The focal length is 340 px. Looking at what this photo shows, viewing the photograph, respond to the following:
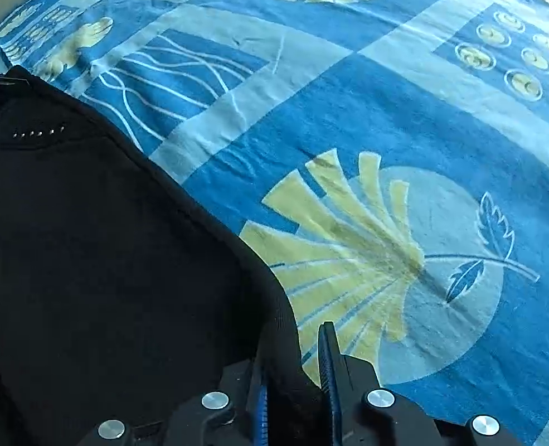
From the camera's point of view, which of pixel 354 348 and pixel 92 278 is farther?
pixel 92 278

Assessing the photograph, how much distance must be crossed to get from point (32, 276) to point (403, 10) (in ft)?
1.234

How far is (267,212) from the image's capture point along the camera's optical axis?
183 millimetres

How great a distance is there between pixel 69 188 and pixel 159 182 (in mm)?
78

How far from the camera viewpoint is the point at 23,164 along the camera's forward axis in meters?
0.229

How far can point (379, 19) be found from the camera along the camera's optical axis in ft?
0.863

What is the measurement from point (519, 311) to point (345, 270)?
92 millimetres

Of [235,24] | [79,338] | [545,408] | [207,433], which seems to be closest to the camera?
[207,433]

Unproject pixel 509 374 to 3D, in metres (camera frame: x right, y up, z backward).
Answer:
(0.108, -0.069, -0.118)

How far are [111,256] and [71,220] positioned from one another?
0.047 meters

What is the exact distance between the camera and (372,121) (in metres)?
0.203

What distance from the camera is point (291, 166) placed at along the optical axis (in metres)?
0.195

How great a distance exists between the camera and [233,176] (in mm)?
199

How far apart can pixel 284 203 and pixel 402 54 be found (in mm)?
162

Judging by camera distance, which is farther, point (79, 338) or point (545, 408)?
point (79, 338)

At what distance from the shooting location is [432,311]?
0.464 ft

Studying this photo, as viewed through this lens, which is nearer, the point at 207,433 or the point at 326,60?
the point at 207,433

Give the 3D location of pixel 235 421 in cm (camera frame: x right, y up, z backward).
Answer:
(-1.0, -4.8, -7.4)

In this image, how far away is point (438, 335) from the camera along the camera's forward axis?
13.6cm

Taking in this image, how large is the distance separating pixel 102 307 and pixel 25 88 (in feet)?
0.954

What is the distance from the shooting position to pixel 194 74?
0.255m

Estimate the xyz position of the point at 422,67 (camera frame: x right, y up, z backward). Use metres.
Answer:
(0.108, 0.119, -0.222)

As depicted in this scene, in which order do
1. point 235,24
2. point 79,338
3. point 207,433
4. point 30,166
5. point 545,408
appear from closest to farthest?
point 207,433 → point 545,408 → point 79,338 → point 30,166 → point 235,24
